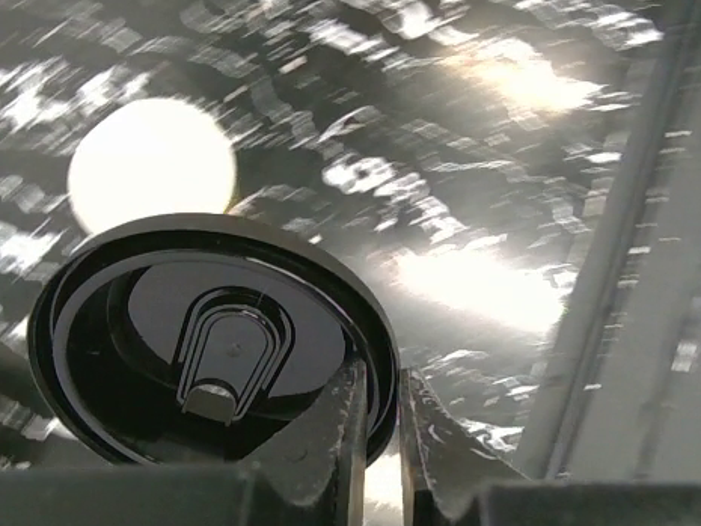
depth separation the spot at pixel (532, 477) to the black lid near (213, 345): 77 mm
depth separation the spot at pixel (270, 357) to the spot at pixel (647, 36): 318 mm
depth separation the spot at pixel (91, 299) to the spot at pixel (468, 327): 305 mm
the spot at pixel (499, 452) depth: 86 mm
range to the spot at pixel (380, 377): 141 mm
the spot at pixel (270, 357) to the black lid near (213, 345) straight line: 15 mm
